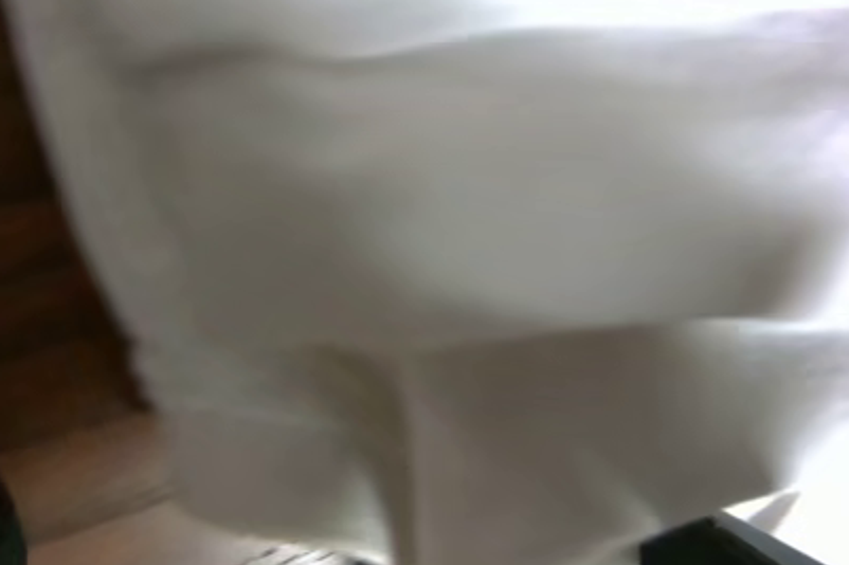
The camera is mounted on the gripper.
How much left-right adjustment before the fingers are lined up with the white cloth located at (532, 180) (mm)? 31 millimeters to the right, more or less.
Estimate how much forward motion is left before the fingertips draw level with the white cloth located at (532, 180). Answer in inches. Approximately 1.2 inches.
